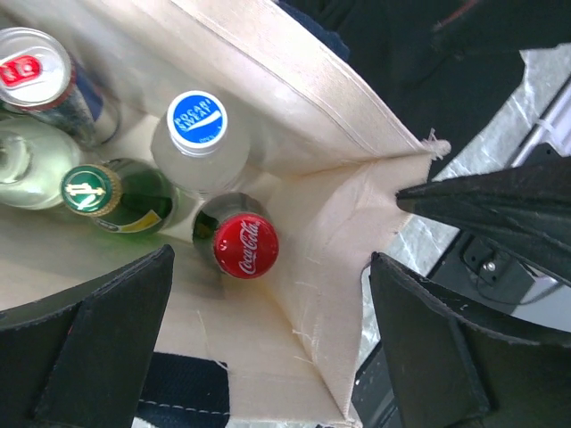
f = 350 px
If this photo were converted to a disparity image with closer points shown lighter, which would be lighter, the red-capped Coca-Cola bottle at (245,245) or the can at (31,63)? the red-capped Coca-Cola bottle
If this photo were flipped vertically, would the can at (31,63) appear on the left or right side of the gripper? left
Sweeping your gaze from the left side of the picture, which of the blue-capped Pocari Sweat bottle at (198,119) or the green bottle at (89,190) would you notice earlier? the green bottle
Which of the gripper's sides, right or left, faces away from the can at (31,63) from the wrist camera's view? right
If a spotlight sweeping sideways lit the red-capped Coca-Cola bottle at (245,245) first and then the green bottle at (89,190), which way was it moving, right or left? left
